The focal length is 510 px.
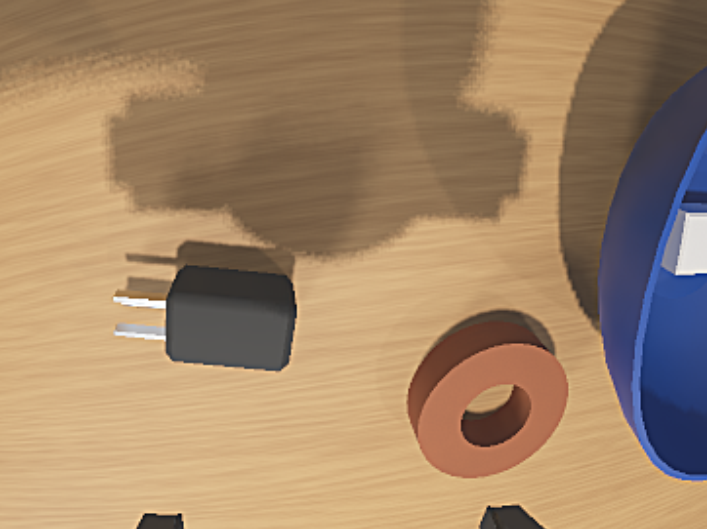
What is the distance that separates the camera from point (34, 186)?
0.507 feet

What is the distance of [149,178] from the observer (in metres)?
0.162

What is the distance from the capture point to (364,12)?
156 millimetres

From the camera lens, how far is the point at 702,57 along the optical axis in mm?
178

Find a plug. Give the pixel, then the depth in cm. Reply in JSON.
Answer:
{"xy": [221, 317], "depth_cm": 15.2}

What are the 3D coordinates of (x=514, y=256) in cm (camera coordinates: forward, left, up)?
(19.5, -6.4, 0.4)

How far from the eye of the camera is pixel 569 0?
0.537ft

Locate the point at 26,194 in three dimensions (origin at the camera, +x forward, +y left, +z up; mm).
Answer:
(155, 115, 29)

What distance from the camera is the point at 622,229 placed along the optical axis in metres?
0.142

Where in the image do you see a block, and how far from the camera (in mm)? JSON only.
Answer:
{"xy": [704, 239], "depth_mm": 183}

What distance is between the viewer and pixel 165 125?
0.517 feet

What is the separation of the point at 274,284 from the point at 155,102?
7.3 cm

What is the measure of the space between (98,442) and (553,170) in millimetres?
221

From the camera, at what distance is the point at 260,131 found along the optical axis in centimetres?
16.4
